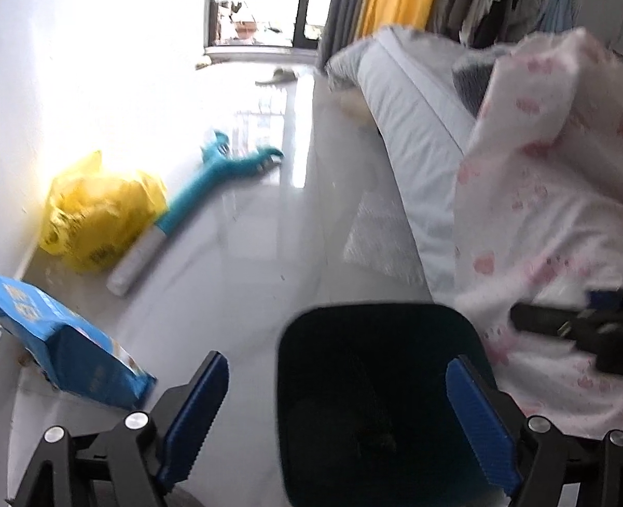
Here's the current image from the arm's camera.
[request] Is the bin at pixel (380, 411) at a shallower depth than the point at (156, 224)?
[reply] Yes.
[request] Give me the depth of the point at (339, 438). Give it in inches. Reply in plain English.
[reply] The point at (339, 438) has a depth from the camera of 17.9 inches.
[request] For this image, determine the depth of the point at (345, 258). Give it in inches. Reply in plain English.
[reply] The estimated depth of the point at (345, 258) from the camera is 29.3 inches.
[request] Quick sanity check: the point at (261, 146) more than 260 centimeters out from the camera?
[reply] No.
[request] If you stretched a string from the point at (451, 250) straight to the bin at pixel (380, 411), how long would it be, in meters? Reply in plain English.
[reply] The segment joining the point at (451, 250) and the bin at pixel (380, 411) has a length of 0.289 meters.
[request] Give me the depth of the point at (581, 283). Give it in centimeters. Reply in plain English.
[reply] The z-distance from the camera to the point at (581, 283) is 21.6 centimeters.
